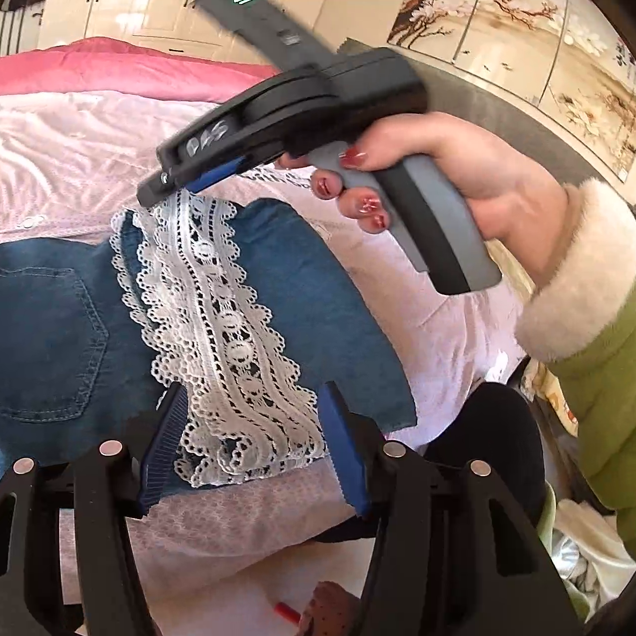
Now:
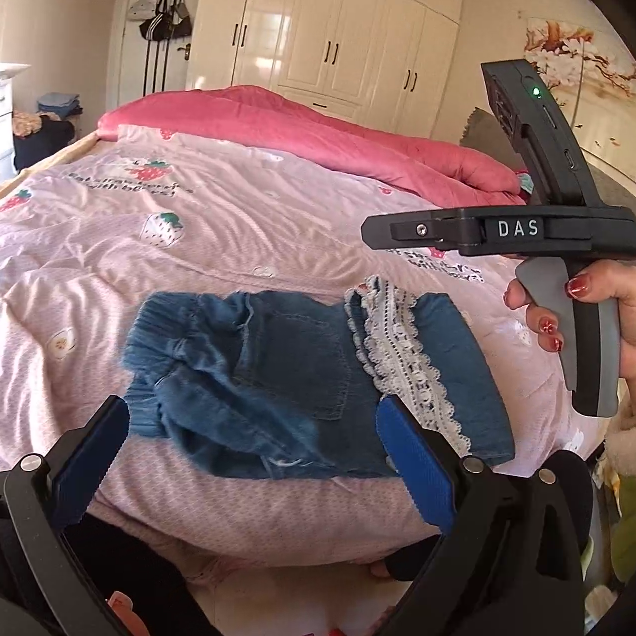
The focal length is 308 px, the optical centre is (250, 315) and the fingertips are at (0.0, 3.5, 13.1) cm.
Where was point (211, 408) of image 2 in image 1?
out of view
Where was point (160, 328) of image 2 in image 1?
out of view
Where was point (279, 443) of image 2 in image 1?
out of view
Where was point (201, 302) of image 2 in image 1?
out of view
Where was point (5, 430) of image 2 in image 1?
out of view
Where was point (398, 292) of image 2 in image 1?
[201, 200]
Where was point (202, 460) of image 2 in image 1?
out of view
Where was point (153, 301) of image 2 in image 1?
out of view
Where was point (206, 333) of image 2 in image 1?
out of view
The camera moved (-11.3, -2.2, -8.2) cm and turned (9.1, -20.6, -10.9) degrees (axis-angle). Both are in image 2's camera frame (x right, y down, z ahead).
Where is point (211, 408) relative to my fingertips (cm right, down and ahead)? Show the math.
Match in image 1: out of view, so can't triangulate
Depth by eye: about 18.1 cm
Right of the camera: about -2.4 cm
Down from the camera: about 5.6 cm
Offset = (right, down, depth) - fingertips = (-2.4, 5.6, 18.1) - (0.0, 3.5, 13.1) = (-2.4, 2.1, 5.0) cm
Is that point where the fingertips would close? no
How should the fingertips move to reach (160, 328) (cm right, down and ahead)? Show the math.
Match in image 1: out of view, so can't triangulate
Depth by eye: about 20.0 cm
Right of the camera: about -6.0 cm
Down from the camera: about 0.9 cm
Offset = (right, down, depth) - fingertips = (-6.0, 0.9, 20.0) - (0.0, 3.5, 13.1) = (-6.0, -2.6, 6.9) cm
Is that point where the fingertips would close? no
